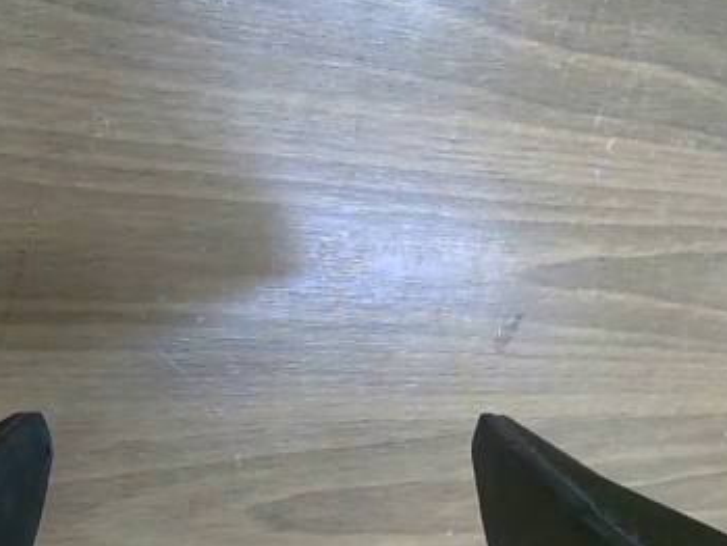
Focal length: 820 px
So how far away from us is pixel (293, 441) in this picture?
The estimated depth of pixel (293, 441) from the camera is 200 mm.

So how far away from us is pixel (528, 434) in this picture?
The estimated depth of pixel (528, 434) from the camera is 131 mm.

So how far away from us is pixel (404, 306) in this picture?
The estimated depth of pixel (404, 306) from the camera is 200 mm.

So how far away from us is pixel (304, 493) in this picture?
The estimated depth of pixel (304, 493) from the camera is 207 mm.

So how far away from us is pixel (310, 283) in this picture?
The estimated depth of pixel (310, 283) from the camera is 187 mm.

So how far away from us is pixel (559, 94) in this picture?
The estimated depth of pixel (559, 94) from the camera is 198 mm.

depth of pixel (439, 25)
The depth of pixel (439, 25) is 179 mm.

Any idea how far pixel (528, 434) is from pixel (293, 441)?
Pixel (293, 441) lies at a distance from pixel (528, 434) of about 83 mm.

